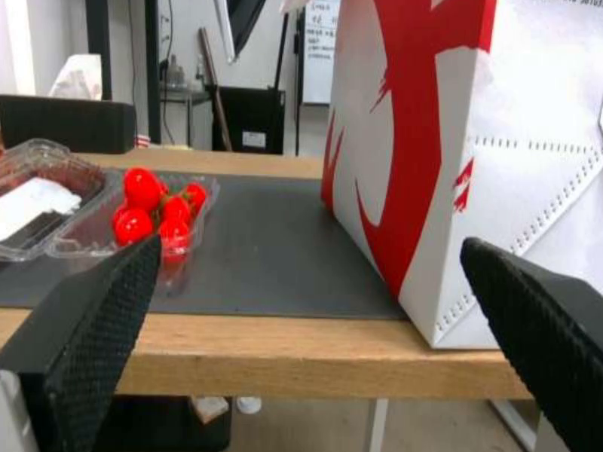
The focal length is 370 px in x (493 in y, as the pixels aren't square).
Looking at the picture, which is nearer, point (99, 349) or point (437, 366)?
point (99, 349)

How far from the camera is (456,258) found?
0.651ft

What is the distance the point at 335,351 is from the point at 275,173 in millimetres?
454

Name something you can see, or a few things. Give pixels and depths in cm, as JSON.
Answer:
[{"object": "bag", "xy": [413, 108], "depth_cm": 23.4}]

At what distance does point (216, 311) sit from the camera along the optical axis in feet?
0.744

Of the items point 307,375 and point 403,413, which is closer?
point 307,375

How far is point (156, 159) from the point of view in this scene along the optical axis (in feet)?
2.274

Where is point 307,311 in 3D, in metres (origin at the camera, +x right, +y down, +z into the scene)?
(0.004, 0.041, 0.235)

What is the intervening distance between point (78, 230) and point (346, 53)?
266 millimetres

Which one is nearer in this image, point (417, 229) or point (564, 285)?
point (564, 285)

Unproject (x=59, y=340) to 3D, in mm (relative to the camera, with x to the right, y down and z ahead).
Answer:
(-48, 17, 69)

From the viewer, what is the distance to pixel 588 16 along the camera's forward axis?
18.9 centimetres

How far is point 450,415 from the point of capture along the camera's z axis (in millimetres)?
1490

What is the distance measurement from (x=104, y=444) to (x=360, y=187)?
47.09 inches

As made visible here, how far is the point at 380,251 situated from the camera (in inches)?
11.05

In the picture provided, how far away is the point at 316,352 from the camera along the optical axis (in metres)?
0.202

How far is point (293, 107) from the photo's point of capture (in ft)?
9.071

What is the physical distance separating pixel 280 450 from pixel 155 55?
3.849ft
